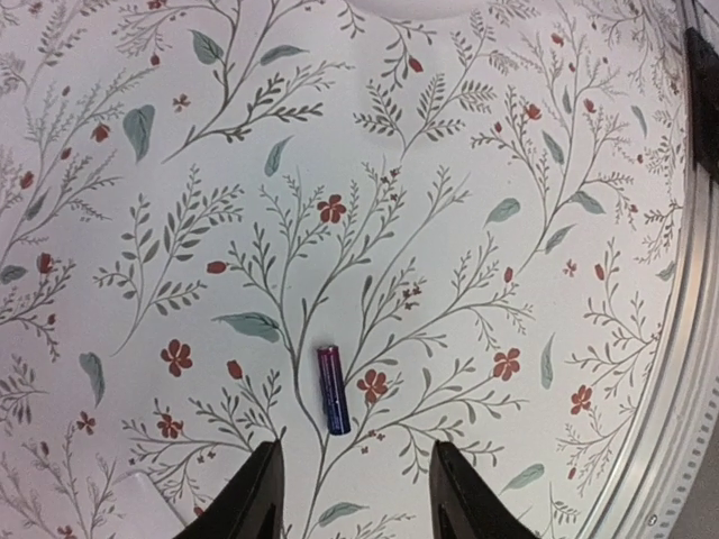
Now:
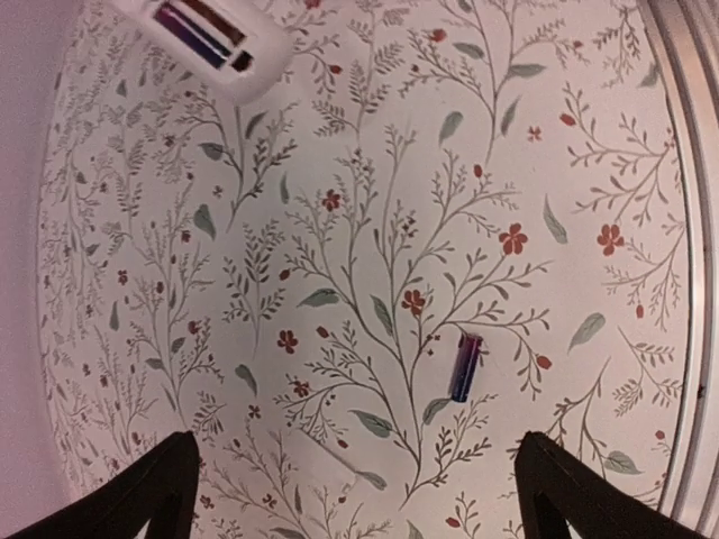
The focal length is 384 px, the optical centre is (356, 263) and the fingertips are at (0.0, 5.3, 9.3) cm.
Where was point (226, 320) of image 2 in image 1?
[98, 281]
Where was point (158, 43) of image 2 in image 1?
out of view
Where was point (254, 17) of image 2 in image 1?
out of view
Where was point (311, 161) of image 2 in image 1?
[331, 145]
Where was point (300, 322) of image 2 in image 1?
[208, 342]
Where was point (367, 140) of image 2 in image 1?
[412, 167]
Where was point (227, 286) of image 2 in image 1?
[123, 236]
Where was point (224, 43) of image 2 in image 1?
out of view
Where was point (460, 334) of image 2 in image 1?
[407, 441]
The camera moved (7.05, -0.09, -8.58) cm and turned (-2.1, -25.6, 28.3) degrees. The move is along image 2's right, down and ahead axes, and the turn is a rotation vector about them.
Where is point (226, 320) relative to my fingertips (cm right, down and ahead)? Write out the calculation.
Match in image 1: (98, 281)
Lens distortion: too large to triangulate
Depth ≈ 28.9 cm
Right of the camera ≈ -10.2 cm
Down from the camera ≈ 4.5 cm
From the fingertips = (right, down, depth) − fingertips = (-10.2, 4.5, 28.9) − (0.0, 5.3, 9.3) = (-10.2, -0.8, 19.6) cm
Between the fingers? no
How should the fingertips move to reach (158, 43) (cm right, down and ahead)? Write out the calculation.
Match in image 1: out of view, so can't triangulate
Depth ≈ 14.9 cm
Right of the camera ≈ -9.6 cm
Down from the camera ≈ -10.8 cm
From the fingertips = (right, down, depth) − fingertips = (-9.6, -10.8, 14.9) − (0.0, 5.3, 9.3) = (-9.6, -16.1, 5.6) cm
Between the fingers? no
